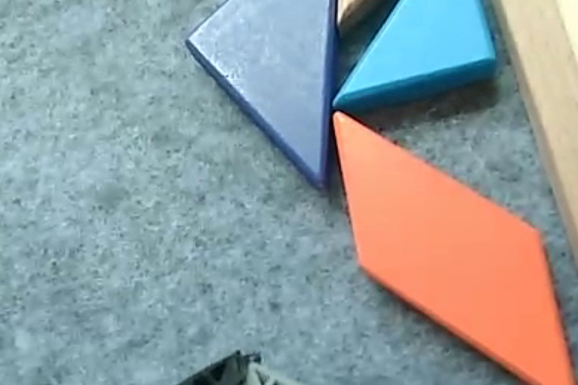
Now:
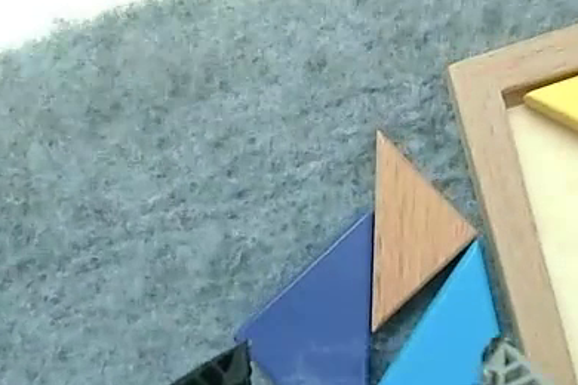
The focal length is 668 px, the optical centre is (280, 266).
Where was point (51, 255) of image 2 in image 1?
[13, 2]
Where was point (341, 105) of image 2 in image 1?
out of view
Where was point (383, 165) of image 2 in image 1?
out of view
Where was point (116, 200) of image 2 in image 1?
out of view
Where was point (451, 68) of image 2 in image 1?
out of view
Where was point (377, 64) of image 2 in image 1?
out of view
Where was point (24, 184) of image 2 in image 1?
out of view
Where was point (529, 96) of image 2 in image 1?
out of view
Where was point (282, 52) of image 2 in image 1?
out of view
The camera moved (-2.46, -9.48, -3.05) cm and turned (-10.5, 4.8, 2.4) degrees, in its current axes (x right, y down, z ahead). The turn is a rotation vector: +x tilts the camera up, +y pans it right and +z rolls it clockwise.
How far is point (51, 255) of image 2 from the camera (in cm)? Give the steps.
Same point in image 1: (13, 2)
Lens distortion: small
Corrected for the turn = (13, 2) rotated by (10.5, -4.8, -2.4) degrees = (-100, -153)
Disparity in y = -153 - 255 = -408 px
Pixels from centre = -153 - 266 = -419 px
Depth = (focal length * move down - pixels from centre * move ahead) / disparity = (668 * (-9.48) - (-419) * (-3.05)) / (-408) = (-6332.64 - 1277.95) / (-408) = -7610.59 / (-408) = 18.7 cm
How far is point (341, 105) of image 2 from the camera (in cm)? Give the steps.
Same point in image 1: out of view, so can't triangulate
Estimated depth: about 17.3 cm
